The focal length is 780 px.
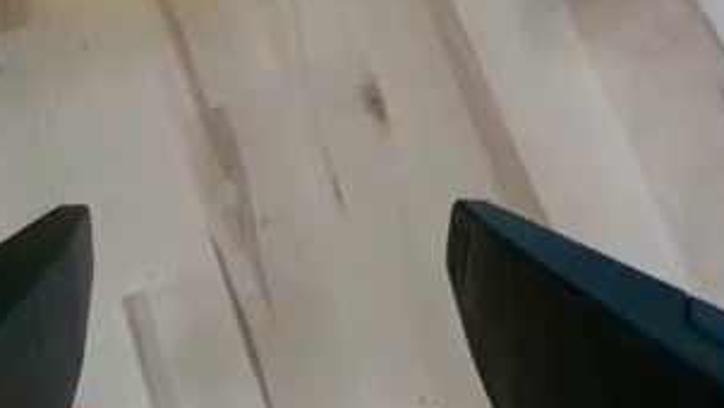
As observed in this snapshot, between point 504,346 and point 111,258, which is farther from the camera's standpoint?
point 111,258

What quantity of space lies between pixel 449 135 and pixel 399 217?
0.041m

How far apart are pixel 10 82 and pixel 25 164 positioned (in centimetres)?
3.8

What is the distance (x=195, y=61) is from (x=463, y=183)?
0.125 metres

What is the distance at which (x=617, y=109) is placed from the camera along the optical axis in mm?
346

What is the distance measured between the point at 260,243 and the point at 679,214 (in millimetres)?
169

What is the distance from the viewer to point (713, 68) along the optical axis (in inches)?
13.87

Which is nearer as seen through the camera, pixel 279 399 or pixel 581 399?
pixel 581 399

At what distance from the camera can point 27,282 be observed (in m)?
0.077

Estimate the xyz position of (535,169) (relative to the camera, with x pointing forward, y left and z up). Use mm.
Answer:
(340, -69, 15)

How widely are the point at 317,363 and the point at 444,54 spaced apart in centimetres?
14.0

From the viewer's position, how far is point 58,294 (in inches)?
3.28

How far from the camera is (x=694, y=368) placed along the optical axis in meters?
0.073

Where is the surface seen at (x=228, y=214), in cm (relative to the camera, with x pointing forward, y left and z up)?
(32.4, 5.6, -0.4)

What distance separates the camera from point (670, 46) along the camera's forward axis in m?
0.352

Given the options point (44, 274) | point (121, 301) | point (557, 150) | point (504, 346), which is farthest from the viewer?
point (557, 150)

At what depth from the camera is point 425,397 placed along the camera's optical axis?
324mm

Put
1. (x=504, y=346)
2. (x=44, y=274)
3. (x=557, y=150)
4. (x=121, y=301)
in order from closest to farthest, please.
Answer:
(x=44, y=274), (x=504, y=346), (x=121, y=301), (x=557, y=150)

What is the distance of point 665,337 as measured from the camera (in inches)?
3.05

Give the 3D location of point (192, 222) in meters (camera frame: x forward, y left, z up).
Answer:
(0.322, 0.071, -0.008)

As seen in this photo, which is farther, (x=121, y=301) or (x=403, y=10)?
(x=403, y=10)

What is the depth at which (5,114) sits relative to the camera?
12.58 inches

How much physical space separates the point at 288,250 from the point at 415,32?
0.109 meters
